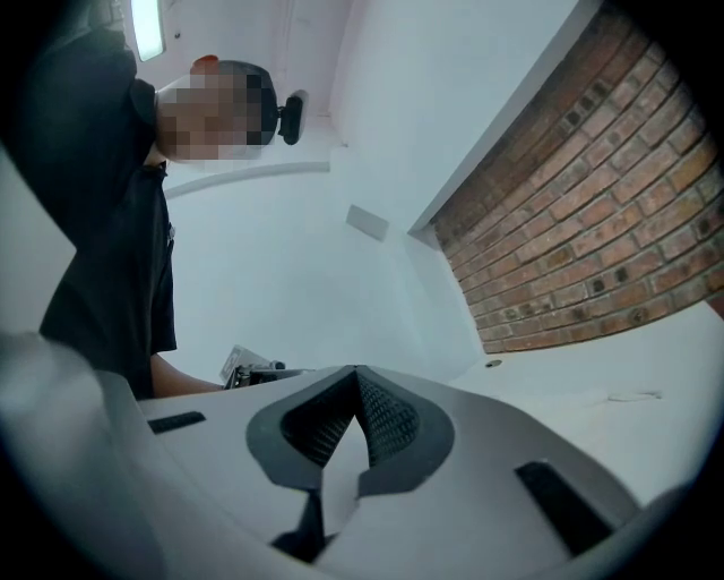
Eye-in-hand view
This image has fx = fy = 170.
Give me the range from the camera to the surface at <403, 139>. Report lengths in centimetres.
Estimated at 66.0 cm.
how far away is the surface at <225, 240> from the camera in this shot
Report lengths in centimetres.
It's roughly 74.9 cm from the lens.
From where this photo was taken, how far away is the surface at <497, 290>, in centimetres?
Its depth is about 57.0 cm.
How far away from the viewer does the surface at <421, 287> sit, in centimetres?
That's 73.3 cm.
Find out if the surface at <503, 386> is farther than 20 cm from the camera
yes
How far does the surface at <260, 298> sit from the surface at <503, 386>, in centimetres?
I'd say 93.4 cm.
